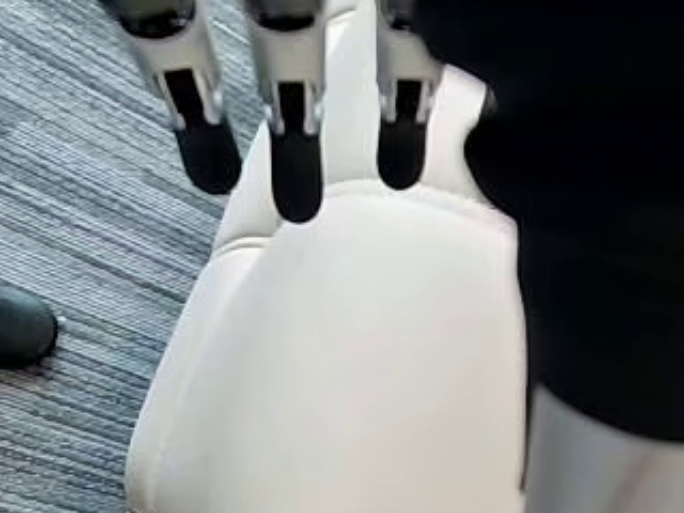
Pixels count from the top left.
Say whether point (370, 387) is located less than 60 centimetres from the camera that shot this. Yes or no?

yes

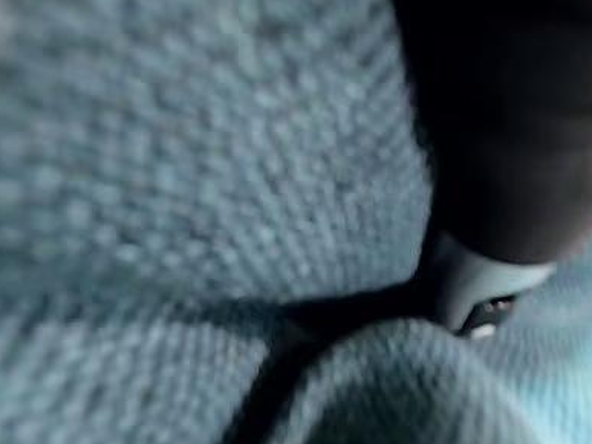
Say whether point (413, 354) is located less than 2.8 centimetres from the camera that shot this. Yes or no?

no

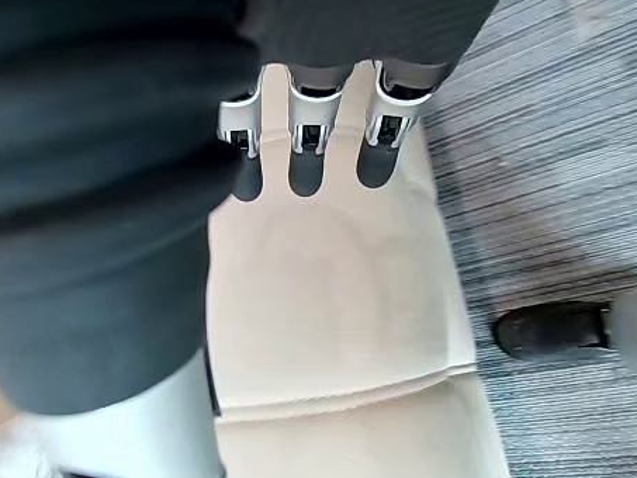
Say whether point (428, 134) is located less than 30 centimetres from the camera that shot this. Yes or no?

no

